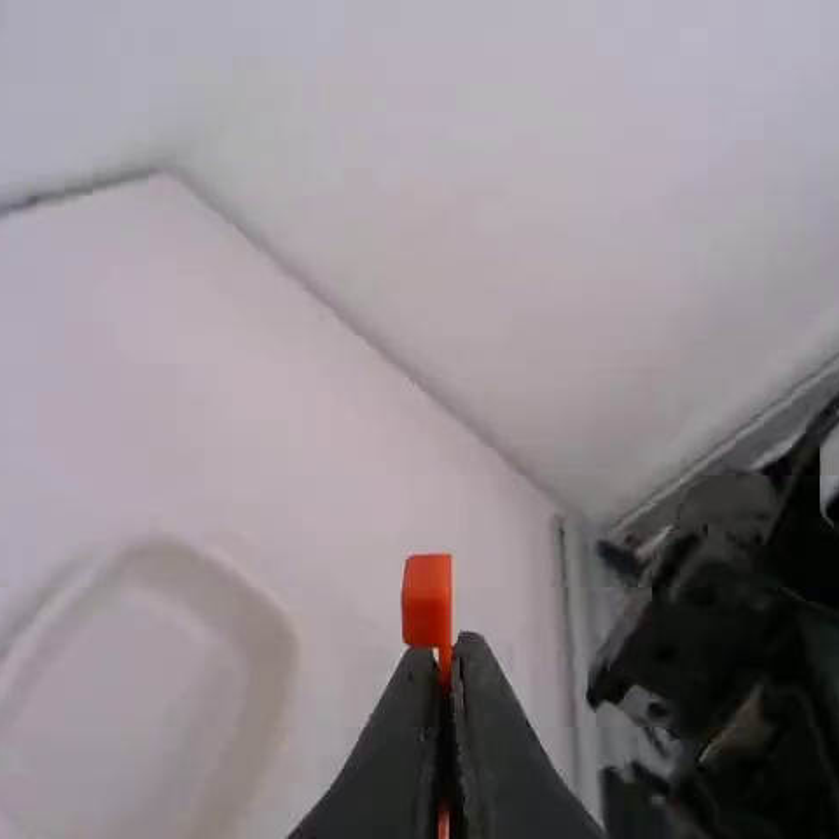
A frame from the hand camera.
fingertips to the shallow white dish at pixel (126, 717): 13.6 inches
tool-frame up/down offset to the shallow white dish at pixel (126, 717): down 9.1 inches
